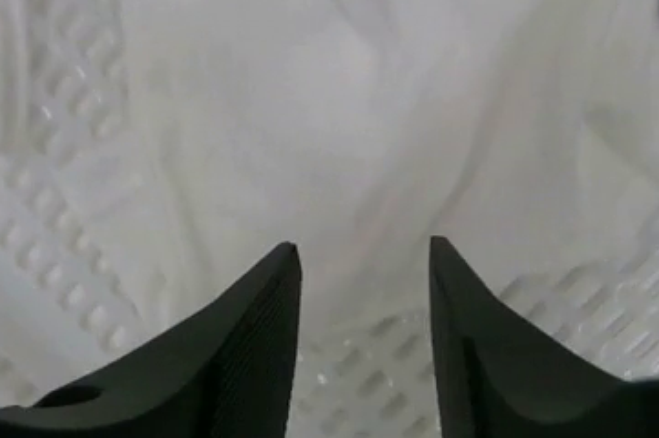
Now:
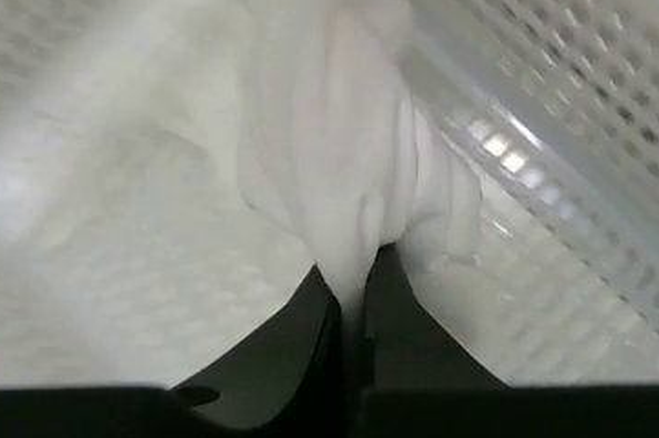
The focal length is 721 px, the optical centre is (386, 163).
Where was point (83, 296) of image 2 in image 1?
[6, 262]
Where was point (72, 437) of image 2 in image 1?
on the gripper
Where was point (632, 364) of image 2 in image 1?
out of view
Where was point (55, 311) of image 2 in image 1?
out of view
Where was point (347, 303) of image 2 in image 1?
on the gripper
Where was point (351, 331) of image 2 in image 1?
on the gripper
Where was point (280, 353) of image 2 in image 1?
on the gripper
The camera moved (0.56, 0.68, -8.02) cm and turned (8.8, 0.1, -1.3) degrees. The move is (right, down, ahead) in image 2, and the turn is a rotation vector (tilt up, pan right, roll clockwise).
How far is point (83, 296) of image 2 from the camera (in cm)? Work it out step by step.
In image 1: (6, 262)
Lens distortion: small
With the camera's turn undone = (6, 262) rotated by (-8.8, -0.1, 1.3) degrees = (-12, 369)
Disparity in x = -12 - 83 = -95 px
Pixels from centre = -12 - 386 = -398 px
Depth = (focal length * move right - pixels from centre * move ahead) / disparity = (721 * 0.56 - (-398) * (-8.02)) / (-95) = (403.76 - 3191.96) / (-95) = -2788.2 / (-95) = 29.3 cm
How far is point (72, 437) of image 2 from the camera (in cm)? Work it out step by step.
In image 1: it moves with the camera, so can't triangulate
Depth by eye ≈ 3.2 cm
